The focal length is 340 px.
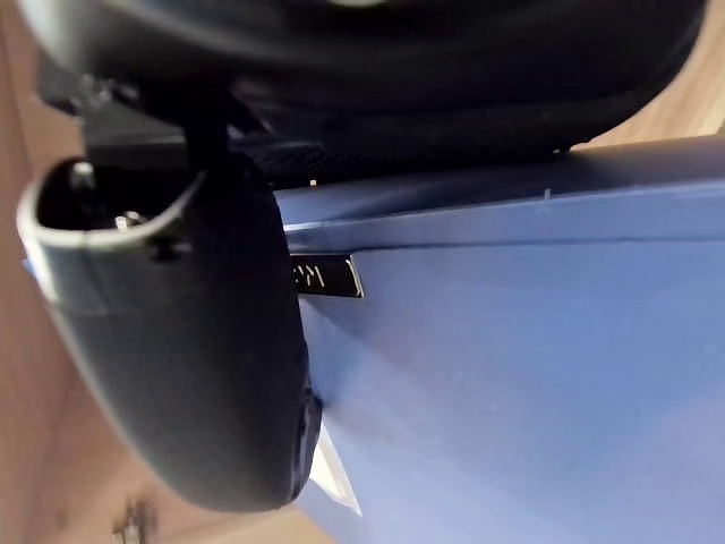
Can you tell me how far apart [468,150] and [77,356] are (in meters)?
0.075

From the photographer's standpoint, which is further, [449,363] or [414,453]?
[414,453]

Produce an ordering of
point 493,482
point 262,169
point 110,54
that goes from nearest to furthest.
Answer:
1. point 110,54
2. point 262,169
3. point 493,482

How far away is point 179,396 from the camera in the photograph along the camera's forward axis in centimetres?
6.1

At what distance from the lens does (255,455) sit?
7.4 centimetres

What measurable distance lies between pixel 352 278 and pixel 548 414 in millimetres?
53

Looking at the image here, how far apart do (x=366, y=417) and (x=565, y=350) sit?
0.073 meters

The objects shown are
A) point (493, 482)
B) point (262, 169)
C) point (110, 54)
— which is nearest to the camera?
point (110, 54)

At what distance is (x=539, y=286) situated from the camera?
62 millimetres

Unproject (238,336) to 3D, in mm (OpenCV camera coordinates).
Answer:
(-24, 11, 62)

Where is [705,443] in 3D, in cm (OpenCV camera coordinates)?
(6.1, 3.1, 6.1)

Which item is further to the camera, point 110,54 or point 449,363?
point 449,363

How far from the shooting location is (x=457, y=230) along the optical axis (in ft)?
0.215

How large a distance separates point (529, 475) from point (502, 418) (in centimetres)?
1.9

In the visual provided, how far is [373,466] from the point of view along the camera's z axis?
0.439ft

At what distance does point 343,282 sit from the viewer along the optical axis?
8.8cm

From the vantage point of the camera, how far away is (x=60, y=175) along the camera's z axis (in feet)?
0.167

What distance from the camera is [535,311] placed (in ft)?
0.213

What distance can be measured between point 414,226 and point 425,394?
0.163 ft

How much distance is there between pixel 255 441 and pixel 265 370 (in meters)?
0.016

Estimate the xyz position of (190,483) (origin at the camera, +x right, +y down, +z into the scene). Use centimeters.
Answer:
(-3.9, 4.5, 7.4)

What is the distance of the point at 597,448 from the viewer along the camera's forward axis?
72mm

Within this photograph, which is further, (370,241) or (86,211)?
(370,241)
